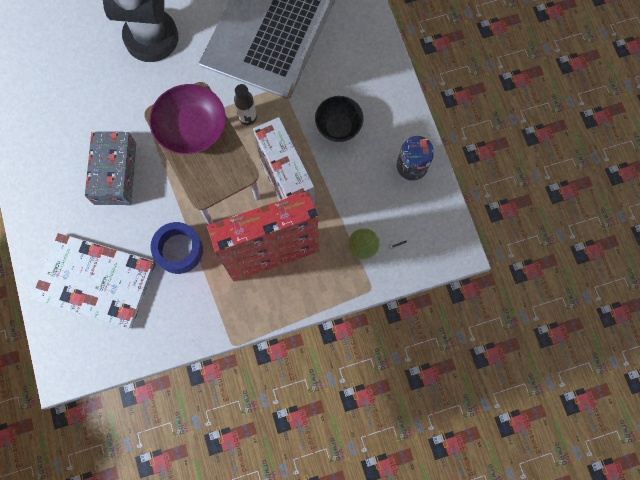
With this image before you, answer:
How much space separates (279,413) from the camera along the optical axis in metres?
2.355

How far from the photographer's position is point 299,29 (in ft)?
5.583

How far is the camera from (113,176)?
1545 millimetres

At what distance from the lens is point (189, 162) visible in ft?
4.713

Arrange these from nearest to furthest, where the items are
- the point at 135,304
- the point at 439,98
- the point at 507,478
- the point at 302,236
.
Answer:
the point at 302,236 → the point at 135,304 → the point at 507,478 → the point at 439,98

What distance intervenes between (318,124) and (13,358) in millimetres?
1489

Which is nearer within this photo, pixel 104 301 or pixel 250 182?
pixel 250 182

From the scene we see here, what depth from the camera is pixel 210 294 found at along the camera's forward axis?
1.544 metres

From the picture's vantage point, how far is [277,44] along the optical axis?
5.548 ft

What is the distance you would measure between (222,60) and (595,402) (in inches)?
66.61

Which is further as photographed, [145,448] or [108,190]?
[145,448]

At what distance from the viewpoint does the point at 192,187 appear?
4.667 feet

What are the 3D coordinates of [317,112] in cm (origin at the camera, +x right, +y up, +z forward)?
(-0.6, 29.9, 161.2)

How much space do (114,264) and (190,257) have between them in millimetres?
176

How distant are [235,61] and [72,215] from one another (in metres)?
0.534

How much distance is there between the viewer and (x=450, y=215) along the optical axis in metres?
1.591

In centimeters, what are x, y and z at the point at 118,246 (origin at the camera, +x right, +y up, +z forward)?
(-46.0, -1.5, 157.3)

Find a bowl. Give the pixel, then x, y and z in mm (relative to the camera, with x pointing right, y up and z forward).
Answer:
[187,119], at (-280, 255, 1457)
